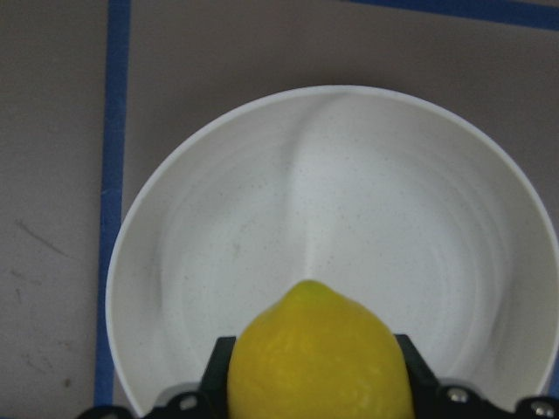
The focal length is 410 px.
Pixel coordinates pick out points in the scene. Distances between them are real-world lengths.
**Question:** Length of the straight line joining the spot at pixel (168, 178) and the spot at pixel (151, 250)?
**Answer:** around 3.6 cm

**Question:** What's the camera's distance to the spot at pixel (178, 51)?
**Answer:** around 18.1 cm

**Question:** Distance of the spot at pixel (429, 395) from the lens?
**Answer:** around 11.3 cm

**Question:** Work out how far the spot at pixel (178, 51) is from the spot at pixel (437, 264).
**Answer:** around 15.4 cm

